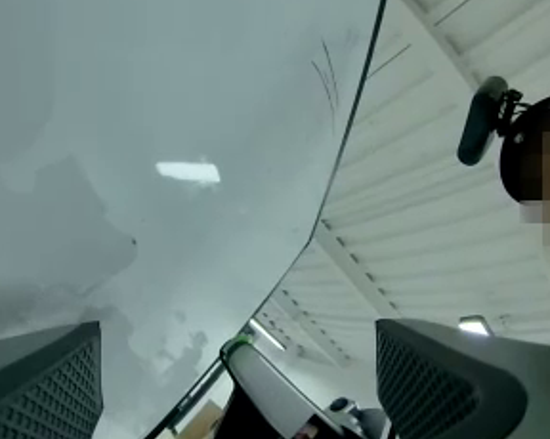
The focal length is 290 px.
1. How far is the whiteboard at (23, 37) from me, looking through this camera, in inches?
2.5 inches
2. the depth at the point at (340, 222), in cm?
282.5 centimetres
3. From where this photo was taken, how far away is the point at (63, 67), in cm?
8.1 centimetres
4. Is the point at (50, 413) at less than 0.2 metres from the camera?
Yes
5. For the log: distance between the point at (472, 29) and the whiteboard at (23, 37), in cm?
181.2 centimetres
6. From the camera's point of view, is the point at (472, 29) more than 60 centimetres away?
Yes
